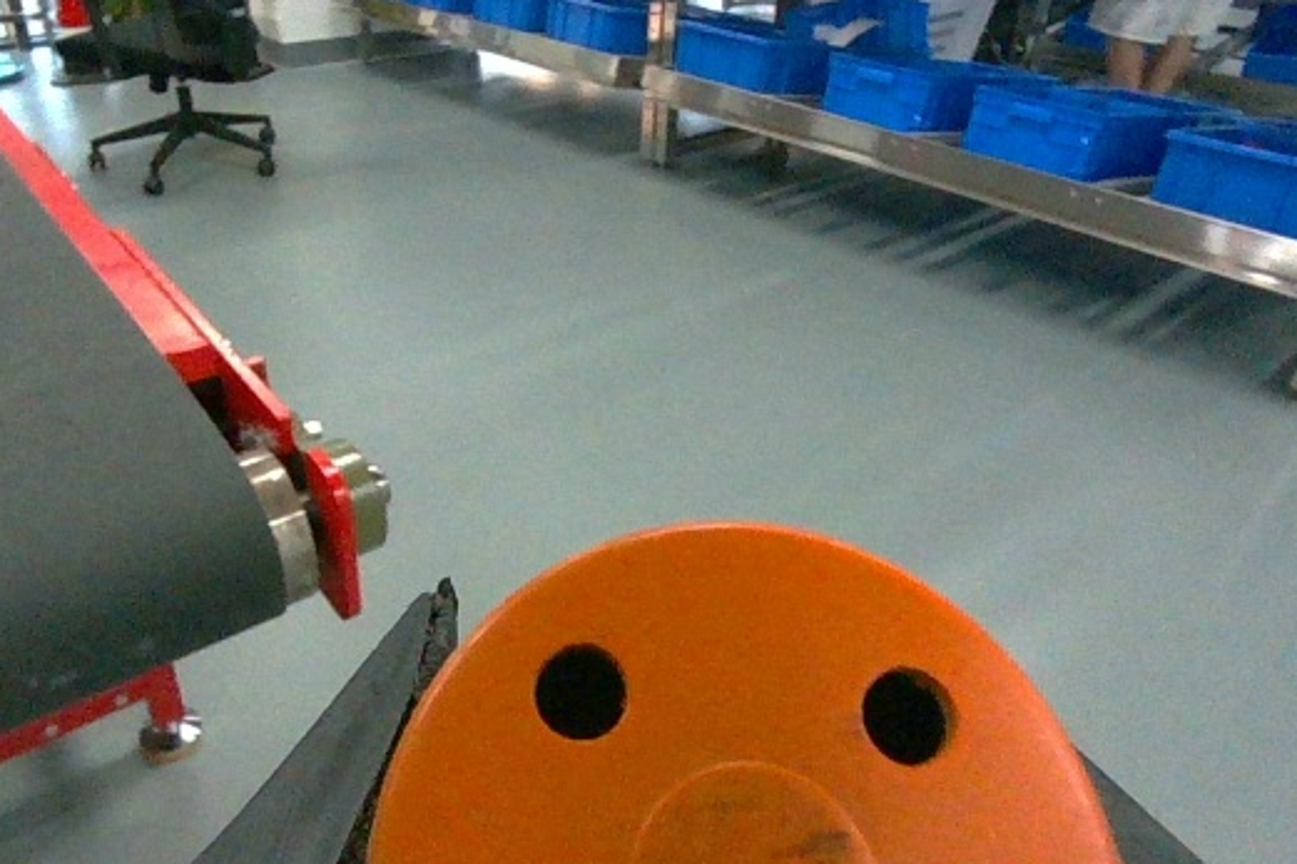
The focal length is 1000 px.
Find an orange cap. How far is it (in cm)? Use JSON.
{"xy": [743, 778], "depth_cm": 6.3}
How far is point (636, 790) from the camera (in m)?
0.063
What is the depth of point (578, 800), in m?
0.063
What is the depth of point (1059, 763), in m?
0.064
